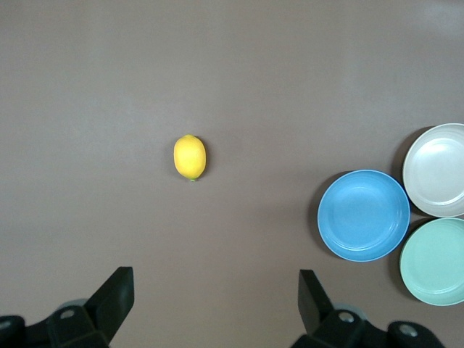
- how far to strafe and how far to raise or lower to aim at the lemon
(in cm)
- 7.5 cm to the left and 8.4 cm up to line up with the lemon.
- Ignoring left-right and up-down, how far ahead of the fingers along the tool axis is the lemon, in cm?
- The lemon: 38.1 cm.
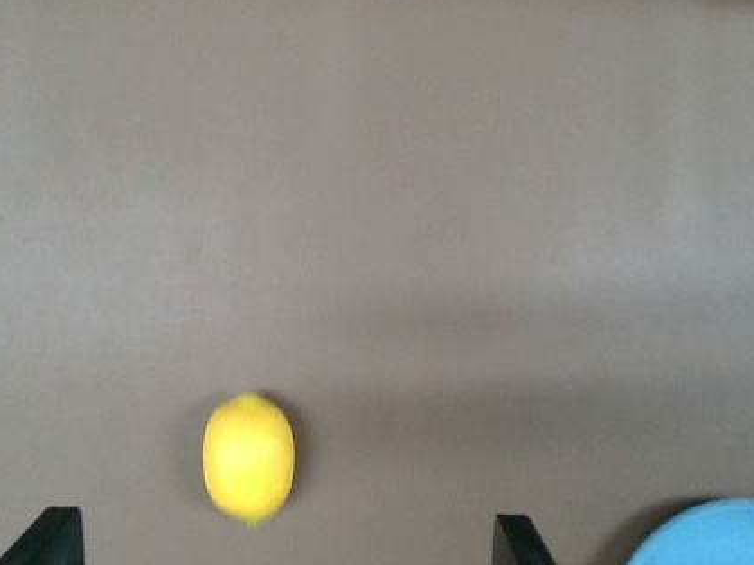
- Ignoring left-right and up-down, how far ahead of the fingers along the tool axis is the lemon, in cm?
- The lemon: 29.1 cm.
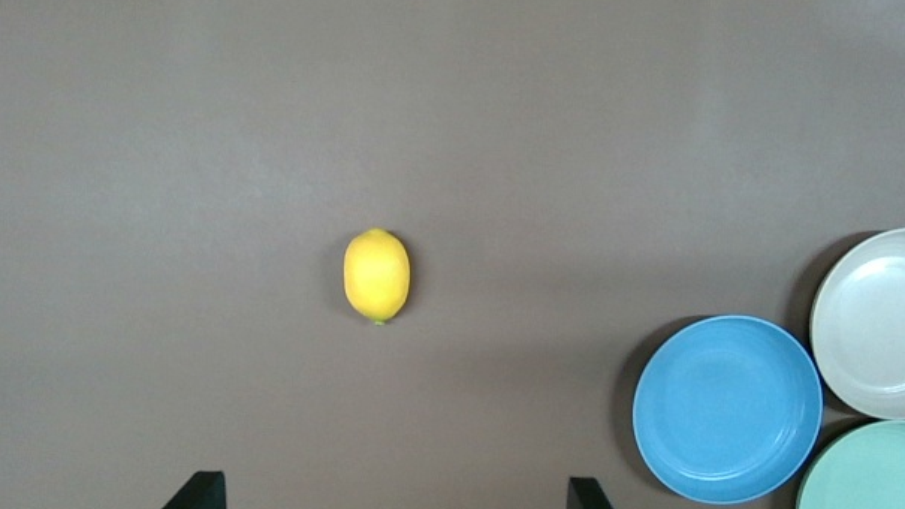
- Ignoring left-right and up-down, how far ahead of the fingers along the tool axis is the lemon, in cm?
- The lemon: 37.4 cm.
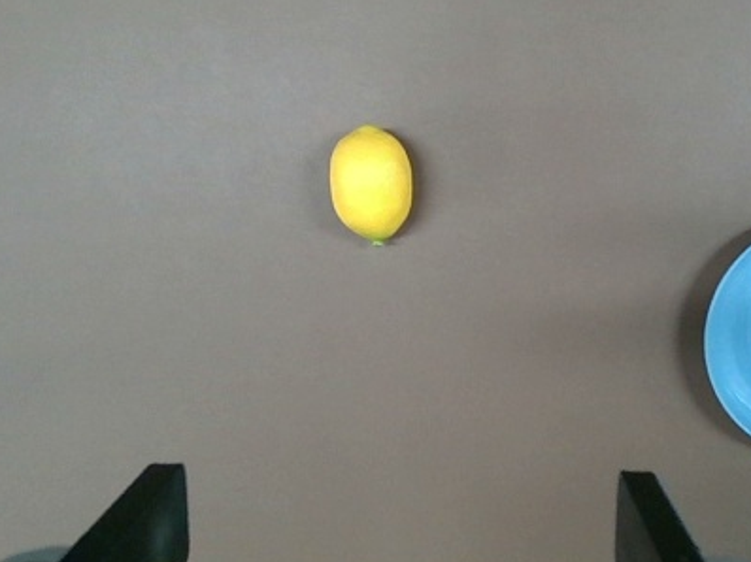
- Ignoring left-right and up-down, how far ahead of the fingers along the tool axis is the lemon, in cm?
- The lemon: 38.6 cm.
